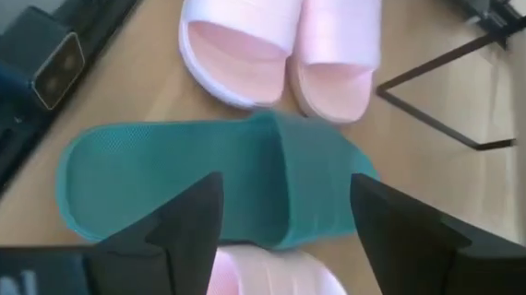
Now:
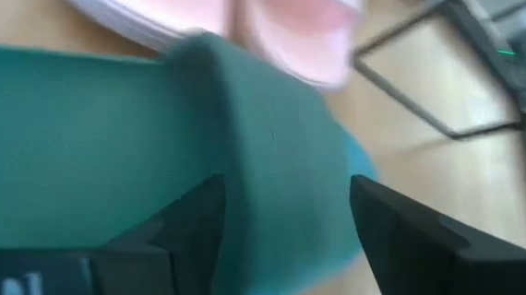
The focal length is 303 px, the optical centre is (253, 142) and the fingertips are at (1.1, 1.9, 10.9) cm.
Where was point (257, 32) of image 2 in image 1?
[303, 89]
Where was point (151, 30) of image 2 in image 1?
[242, 102]
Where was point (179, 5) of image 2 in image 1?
[256, 84]
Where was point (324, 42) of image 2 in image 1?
[350, 87]
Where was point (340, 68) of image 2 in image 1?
[361, 105]
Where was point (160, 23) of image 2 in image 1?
[246, 98]
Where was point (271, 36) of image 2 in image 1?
[311, 89]
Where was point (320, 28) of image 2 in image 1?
[348, 76]
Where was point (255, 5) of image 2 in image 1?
[301, 72]
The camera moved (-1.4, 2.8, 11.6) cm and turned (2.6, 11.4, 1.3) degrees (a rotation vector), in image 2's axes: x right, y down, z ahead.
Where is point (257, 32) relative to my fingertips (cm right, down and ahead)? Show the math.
Match in image 1: (303, 89)
Lens distortion: small
Without the rotation = (303, 89) rotated by (-2.6, -11.4, -1.3) degrees = (241, 103)
Parallax in y = 103 - 32 = 71 px
Pixels from centre = 103 - 142 = -39 px
Depth = (focal length · move down - pixels from centre · move ahead) / parallax = (303 · 2.8 - (-39) · 11.6) / 71 = (848.4 - (-452.4)) / 71 = 1300.8 / 71 = 18.3 cm
Right of the camera = (x - centre x) · depth / focal length = (257 - 253) · 18.3 / 303 = 0.2 cm
Down from the camera = (y - centre y) · depth / focal length = (32 - 142) · 18.3 / 303 = -6.6 cm
Offset = (right, down, depth) - fingertips = (0.2, -6.6, 18.3) - (1.1, 1.9, 10.9) = (-0.9, -8.5, 7.4) cm
Between the fingers? no
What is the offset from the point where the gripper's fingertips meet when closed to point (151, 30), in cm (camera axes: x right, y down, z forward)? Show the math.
Match in image 1: (242, 102)
Lens distortion: small
Without the rotation = (242, 102) rotated by (-2.6, -11.4, -1.3) degrees = (180, 116)
Parallax in y = 116 - 30 = 86 px
Pixels from centre = 116 - 142 = -26 px
Depth = (focal length · move down - pixels from centre · move ahead) / parallax = (303 · 2.8 - (-26) · 11.6) / 86 = (848.4 - (-301.6)) / 86 = 1150 / 86 = 13.4 cm
Right of the camera = (x - centre x) · depth / focal length = (151 - 253) · 13.4 / 303 = -4.5 cm
Down from the camera = (y - centre y) · depth / focal length = (30 - 142) · 13.4 / 303 = -5.0 cm
Offset = (right, down, depth) - fingertips = (-4.5, -5.0, 13.4) - (1.1, 1.9, 10.9) = (-5.6, -6.9, 2.5) cm
Between the fingers? no
